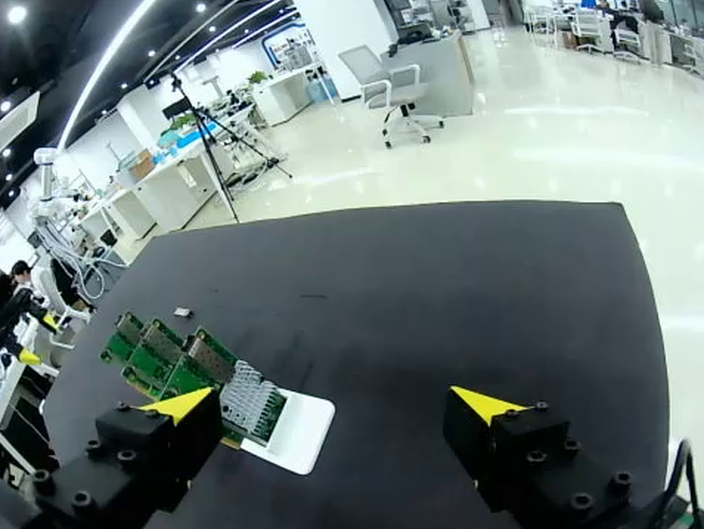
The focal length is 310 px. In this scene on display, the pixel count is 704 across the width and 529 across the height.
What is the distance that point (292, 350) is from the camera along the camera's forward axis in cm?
34.9

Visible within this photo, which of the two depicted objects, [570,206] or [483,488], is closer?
[483,488]

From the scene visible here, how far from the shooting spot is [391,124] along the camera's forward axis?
8.957ft

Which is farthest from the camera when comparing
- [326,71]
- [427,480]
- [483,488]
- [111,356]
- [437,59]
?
[326,71]

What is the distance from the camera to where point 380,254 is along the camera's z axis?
40.9 cm

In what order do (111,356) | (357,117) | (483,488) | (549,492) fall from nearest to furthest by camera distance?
(549,492)
(483,488)
(111,356)
(357,117)

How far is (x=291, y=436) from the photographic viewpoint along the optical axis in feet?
0.871

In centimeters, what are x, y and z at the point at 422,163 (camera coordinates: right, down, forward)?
(49.7, -71.3, 207.5)

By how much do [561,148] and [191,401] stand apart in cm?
236.2

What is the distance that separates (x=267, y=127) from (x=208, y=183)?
1885 millimetres

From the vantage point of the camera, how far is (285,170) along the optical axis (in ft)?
9.439

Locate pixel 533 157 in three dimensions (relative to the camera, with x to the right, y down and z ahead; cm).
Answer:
(118.9, -71.8, 171.4)

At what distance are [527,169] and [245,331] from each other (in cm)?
188.0

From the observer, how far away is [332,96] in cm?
444.4

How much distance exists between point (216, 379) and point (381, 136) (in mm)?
2782

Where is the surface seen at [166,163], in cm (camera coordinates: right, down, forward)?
(-173.3, -98.3, 245.6)

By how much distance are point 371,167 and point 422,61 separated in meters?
1.101

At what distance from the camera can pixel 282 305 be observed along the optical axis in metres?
0.410

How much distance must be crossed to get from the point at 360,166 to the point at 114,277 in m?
2.269

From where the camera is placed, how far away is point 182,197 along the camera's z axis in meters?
3.061

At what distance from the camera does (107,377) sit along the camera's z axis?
454 mm

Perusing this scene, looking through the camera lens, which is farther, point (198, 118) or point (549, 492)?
point (198, 118)
